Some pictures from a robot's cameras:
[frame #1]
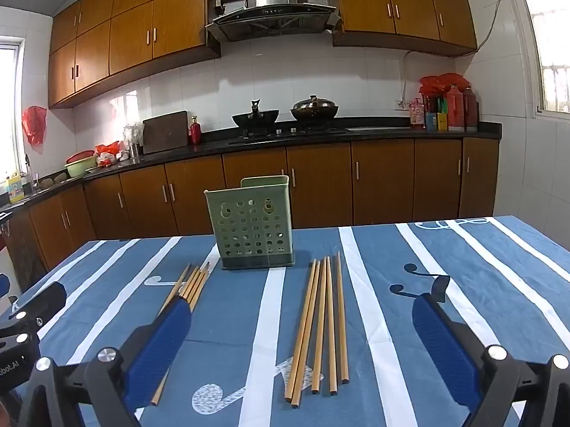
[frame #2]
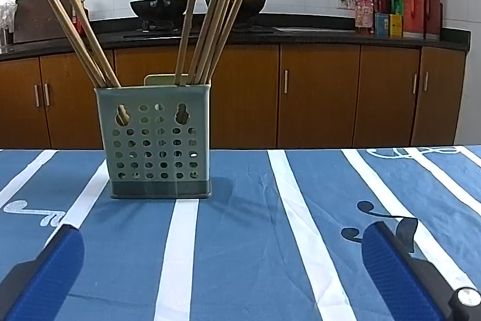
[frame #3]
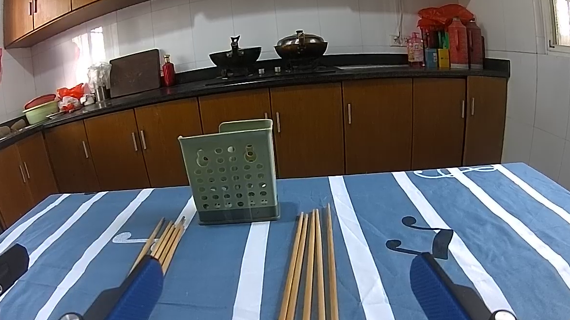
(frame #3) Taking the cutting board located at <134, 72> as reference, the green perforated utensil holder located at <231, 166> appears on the right side in the photo.
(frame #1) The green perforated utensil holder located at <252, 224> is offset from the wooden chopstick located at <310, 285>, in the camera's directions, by 9.2 cm left, 9.0 cm up and 3.6 cm forward.
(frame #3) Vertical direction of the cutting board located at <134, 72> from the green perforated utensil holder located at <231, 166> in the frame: up
